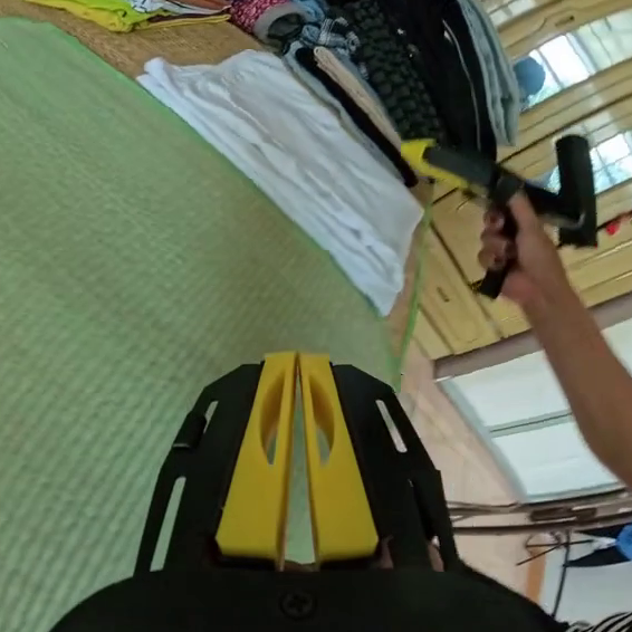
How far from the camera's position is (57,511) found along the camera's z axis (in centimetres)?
10.4

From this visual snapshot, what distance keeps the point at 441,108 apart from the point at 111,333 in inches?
26.75

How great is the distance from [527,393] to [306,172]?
165.6cm

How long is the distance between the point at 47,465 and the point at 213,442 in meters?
0.121

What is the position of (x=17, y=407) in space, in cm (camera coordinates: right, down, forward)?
(-15.6, 4.1, 11.2)

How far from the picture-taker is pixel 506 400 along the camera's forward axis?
5.036 feet

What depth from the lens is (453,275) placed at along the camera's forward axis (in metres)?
1.345

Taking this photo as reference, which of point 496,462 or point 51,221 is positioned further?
point 496,462

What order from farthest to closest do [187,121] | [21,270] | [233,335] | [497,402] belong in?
[497,402] → [187,121] → [233,335] → [21,270]

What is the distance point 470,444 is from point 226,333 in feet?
6.737

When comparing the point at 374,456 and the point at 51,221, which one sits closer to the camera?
the point at 374,456

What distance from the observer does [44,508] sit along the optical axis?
10.0cm

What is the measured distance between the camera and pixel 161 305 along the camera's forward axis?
0.196m

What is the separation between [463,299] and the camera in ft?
4.561

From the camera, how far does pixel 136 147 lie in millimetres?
236

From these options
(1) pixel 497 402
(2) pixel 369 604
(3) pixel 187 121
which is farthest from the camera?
(1) pixel 497 402

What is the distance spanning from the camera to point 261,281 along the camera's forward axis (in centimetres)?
26.3

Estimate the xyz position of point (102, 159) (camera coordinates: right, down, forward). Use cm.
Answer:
(-17.1, -13.7, 20.8)

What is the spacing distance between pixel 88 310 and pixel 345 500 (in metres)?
0.181

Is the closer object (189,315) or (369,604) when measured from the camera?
(369,604)

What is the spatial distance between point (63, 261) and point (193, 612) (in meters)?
0.207

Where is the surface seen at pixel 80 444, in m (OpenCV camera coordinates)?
(-0.126, 0.064, 0.128)

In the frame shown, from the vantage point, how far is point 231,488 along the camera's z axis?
0.217 ft
